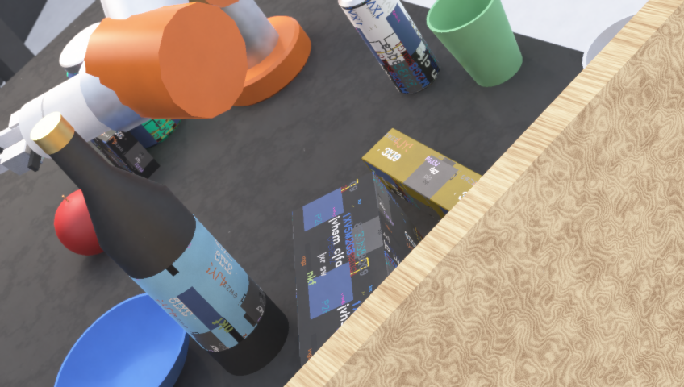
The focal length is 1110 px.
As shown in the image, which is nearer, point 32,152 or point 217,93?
point 217,93

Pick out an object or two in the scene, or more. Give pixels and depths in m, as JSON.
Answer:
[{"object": "bottle", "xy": [170, 255], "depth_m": 0.930}]

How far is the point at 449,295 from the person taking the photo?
53.4 cm

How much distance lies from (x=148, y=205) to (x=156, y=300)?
9.8 cm

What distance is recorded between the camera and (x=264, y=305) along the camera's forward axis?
1.011 metres

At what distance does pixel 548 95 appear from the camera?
3.500 feet

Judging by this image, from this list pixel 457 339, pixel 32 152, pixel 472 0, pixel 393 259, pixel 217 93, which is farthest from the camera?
pixel 472 0

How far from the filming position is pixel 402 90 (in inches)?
46.73

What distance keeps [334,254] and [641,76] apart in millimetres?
407

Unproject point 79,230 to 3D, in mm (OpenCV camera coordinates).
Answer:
(-297, 42, 1257)

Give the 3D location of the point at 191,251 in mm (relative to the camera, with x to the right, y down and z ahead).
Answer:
(-128, 50, 942)

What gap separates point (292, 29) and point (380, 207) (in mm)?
478

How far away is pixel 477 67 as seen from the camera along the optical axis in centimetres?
110.4

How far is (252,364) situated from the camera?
101.5 cm

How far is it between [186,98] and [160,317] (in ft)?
0.918

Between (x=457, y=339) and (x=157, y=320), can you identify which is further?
(x=157, y=320)

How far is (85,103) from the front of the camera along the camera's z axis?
1.001 meters

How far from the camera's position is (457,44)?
108.2cm
